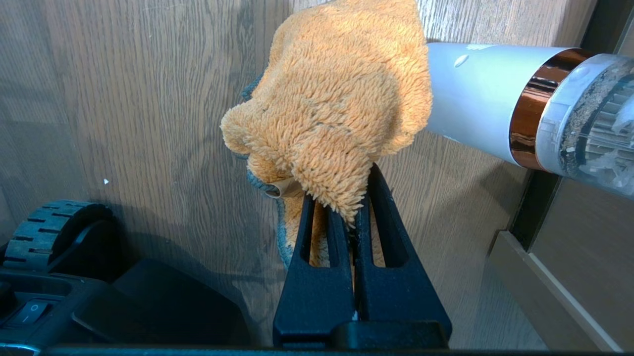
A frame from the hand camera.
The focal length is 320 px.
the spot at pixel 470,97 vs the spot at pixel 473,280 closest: the spot at pixel 470,97
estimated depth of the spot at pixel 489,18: 342mm
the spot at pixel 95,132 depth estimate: 416mm
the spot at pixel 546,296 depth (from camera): 370mm
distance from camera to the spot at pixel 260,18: 350mm
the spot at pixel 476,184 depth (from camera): 431mm
